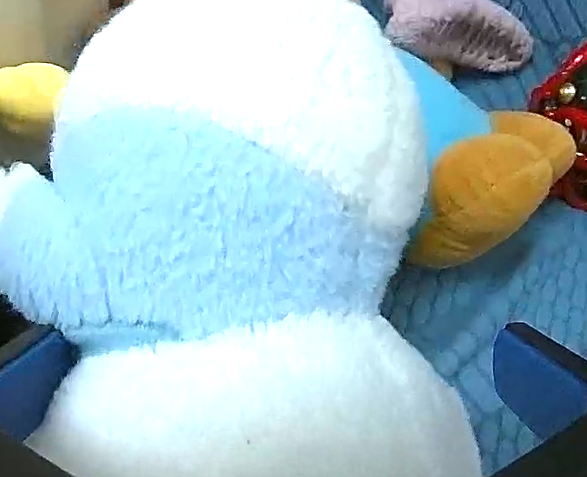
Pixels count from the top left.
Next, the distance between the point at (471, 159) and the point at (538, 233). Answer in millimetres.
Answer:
101 millimeters
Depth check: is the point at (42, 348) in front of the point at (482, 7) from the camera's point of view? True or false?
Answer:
True
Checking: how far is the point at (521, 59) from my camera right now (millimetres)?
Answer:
347 millimeters
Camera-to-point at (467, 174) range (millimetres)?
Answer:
245 millimeters
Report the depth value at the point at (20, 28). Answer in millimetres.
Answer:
211 millimeters
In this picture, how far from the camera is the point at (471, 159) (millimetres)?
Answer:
247 millimeters
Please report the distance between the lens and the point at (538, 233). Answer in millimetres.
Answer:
324 millimeters
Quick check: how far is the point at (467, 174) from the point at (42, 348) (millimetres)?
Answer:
177 millimeters
